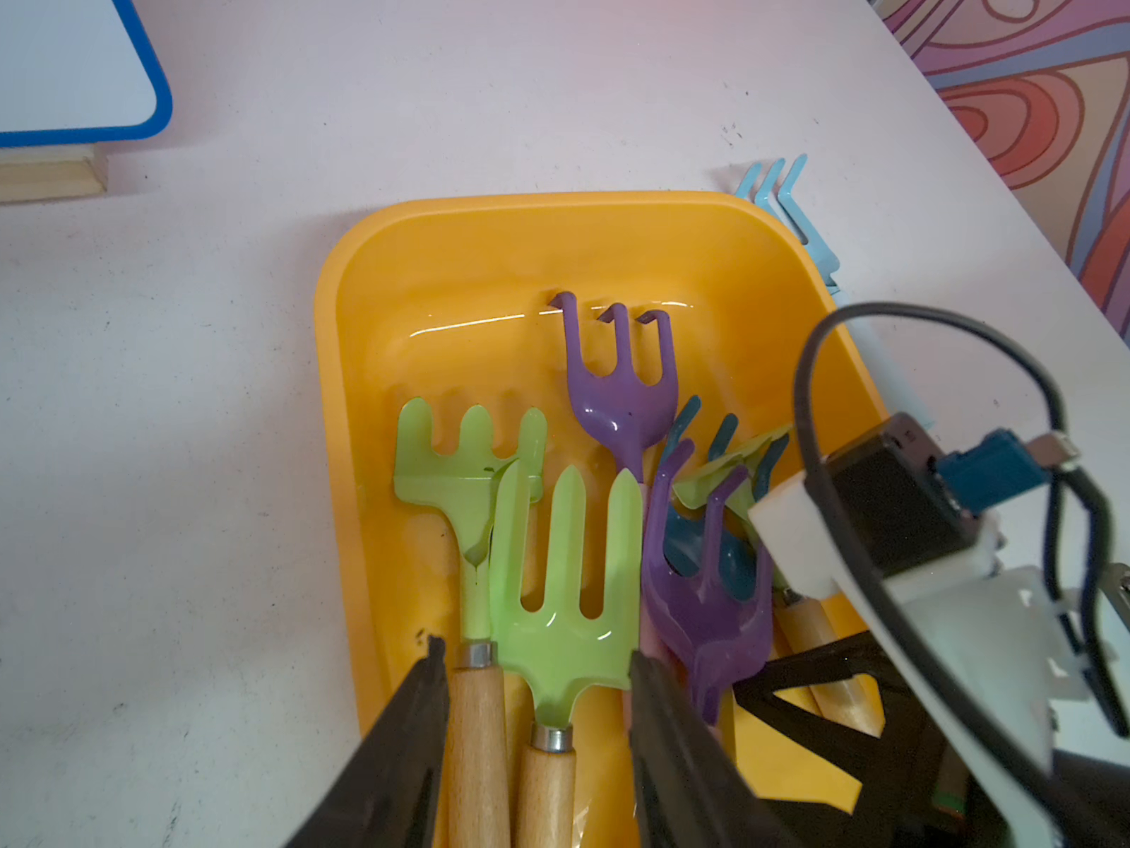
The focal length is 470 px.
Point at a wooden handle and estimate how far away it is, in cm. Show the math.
Position in the image: (549, 769)
Edges: (519, 796), (572, 800)
Apparent size = √((572 - 519)² + (800 - 796)²) = 53 px
Actual size ≈ 2.1 cm
Distance = focal length · actual size / apparent size = 470 · 2.1 / 53 = 18.6 cm
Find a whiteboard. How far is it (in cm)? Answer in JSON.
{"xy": [7, 95], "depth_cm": 18.2}
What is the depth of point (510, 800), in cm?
19.7
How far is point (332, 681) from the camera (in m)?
0.20
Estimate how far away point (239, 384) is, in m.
0.22
